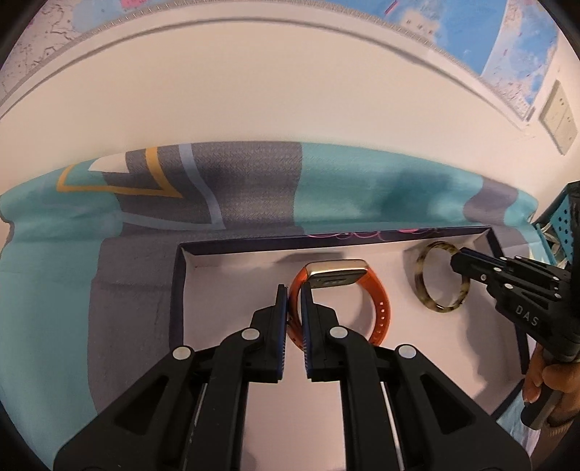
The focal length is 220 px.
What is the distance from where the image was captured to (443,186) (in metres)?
0.203

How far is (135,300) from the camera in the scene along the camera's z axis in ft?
0.397

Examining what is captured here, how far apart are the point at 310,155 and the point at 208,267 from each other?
4.37 inches

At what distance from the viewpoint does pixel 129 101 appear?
11.0 centimetres

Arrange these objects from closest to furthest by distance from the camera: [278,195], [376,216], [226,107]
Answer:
[226,107] < [278,195] < [376,216]

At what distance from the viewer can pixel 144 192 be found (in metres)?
0.158

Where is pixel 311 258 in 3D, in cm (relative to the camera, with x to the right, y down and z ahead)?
(1.3, 1.7, 15.0)

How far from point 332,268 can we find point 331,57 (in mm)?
140

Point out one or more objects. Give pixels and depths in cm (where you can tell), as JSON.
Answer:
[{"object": "bangle", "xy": [424, 294]}, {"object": "orange watch", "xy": [377, 301], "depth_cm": 13.4}, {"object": "wall socket", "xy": [558, 120]}, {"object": "shallow white tray", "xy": [232, 312], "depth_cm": 12.9}]

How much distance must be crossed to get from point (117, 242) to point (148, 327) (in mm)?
76

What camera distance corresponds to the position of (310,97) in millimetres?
140

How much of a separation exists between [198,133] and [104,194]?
0.106m

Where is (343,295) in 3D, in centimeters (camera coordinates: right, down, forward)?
(3.6, 4.2, 14.6)

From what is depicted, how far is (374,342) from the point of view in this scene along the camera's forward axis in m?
0.118

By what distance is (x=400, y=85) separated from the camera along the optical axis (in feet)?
0.432

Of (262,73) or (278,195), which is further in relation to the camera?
(278,195)

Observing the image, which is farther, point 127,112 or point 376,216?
point 376,216

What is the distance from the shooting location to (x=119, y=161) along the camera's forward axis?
0.134 meters
